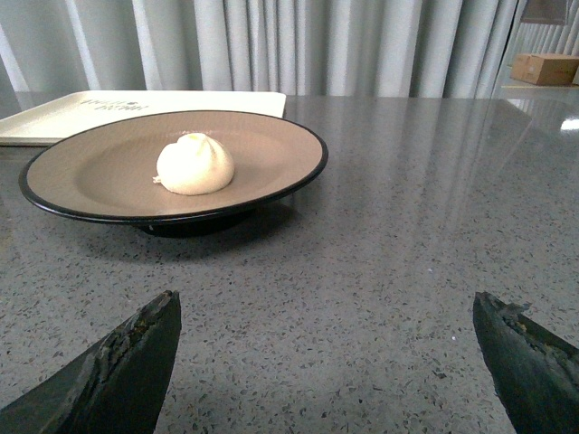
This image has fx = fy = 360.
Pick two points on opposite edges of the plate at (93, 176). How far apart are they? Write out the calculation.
Physical size ≈ 21.2 cm
Edge pixels: (19, 182), (327, 153)
Size in the image = √((327 - 19)² + (182 - 153)²) = 309 px
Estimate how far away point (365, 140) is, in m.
0.462
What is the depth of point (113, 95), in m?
0.655
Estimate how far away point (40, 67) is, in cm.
71.1
